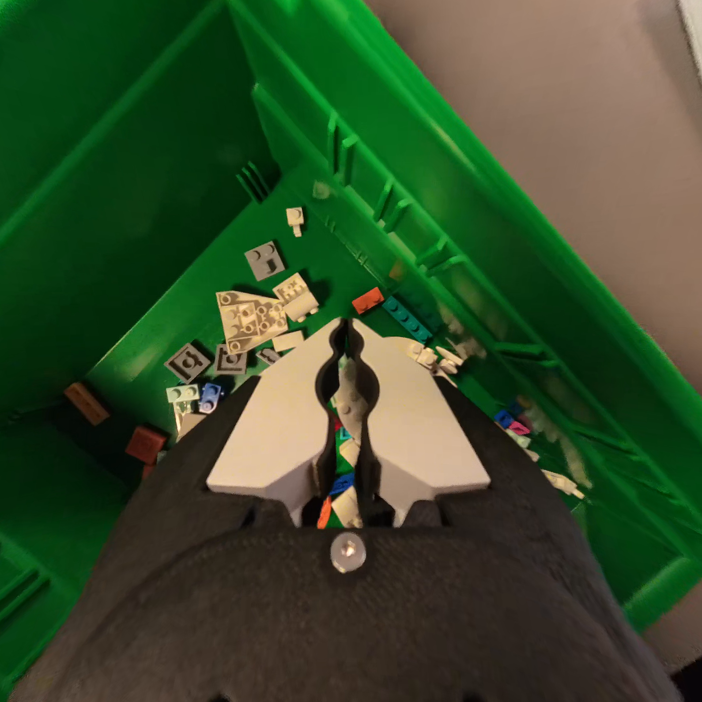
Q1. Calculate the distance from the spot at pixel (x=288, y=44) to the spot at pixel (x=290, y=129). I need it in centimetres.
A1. About 3.1 centimetres.

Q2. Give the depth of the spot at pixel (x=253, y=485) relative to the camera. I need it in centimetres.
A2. About 6.4 centimetres.

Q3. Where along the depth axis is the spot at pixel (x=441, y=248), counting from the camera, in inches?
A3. About 3.6 inches.

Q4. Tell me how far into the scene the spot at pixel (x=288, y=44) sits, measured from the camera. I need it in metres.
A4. About 0.077 metres.

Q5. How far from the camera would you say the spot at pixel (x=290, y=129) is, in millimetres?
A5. About 108 millimetres.

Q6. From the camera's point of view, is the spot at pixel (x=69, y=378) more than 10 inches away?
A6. Nope.

